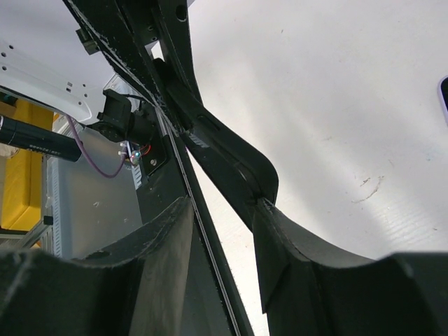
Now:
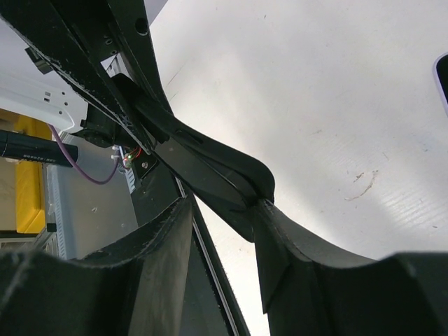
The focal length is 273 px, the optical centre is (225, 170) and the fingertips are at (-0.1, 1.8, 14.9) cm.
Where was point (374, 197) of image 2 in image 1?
[380, 201]
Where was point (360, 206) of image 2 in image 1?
[365, 208]
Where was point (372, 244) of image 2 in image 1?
[374, 244]
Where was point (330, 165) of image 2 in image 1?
[338, 169]
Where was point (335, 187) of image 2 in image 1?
[343, 190]
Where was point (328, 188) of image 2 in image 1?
[336, 191]
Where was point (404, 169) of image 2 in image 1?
[408, 176]
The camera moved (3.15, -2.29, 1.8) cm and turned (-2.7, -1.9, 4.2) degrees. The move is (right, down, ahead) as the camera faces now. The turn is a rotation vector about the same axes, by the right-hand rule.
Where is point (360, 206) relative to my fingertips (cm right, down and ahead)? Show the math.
Same point in image 1: (365, 208)
Lens distortion: small
Corrected for the turn = (365, 208) rotated by (2.7, 1.9, -4.2) degrees = (378, 185)
Disparity in y = 185 − 206 = -21 px
Pixels from centre = 185 − 170 = 15 px
Depth = (focal length × move down − pixels from centre × move ahead) ÷ disparity = (273 × (-2.29) − 15 × 1.8) ÷ (-21) = (-625.17 − 27) ÷ (-21) = -652.17 ÷ (-21) = 31.1 cm
Right of the camera ≈ 15.6 cm
Down from the camera ≈ 4.2 cm
From the fingertips = (right, down, depth) − fingertips = (15.6, 4.2, 31.1) − (-0.1, 1.8, 14.9) = (15.7, 2.4, 16.2) cm
Would the fingertips close on that exact spot? no
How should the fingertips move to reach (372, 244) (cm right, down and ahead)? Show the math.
Same point in image 1: (374, 244)
Lens distortion: small
Corrected for the turn = (374, 244) rotated by (2.7, 1.9, -4.2) degrees = (389, 220)
Disparity in y = 220 − 244 = -24 px
Pixels from centre = 220 − 170 = 50 px
Depth = (focal length × move down − pixels from centre × move ahead) ÷ disparity = (273 × (-2.29) − 50 × 1.8) ÷ (-24) = (-625.17 − 90) ÷ (-24) = -715.17 ÷ (-24) = 29.8 cm
Right of the camera ≈ 16.2 cm
Down from the camera ≈ 8.2 cm
From the fingertips = (right, down, depth) − fingertips = (16.2, 8.2, 29.8) − (-0.1, 1.8, 14.9) = (16.3, 6.4, 14.9) cm
Would the fingertips close on that exact spot? no
